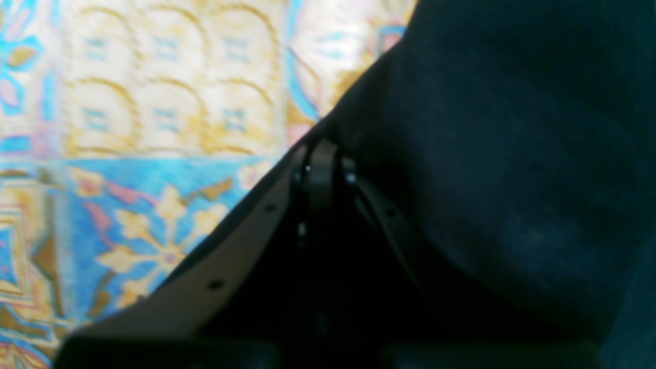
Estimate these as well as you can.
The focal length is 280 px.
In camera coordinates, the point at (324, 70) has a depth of 108 millimetres.
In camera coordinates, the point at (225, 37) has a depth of 105 millimetres.
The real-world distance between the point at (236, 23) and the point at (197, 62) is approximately 20 millimetres.
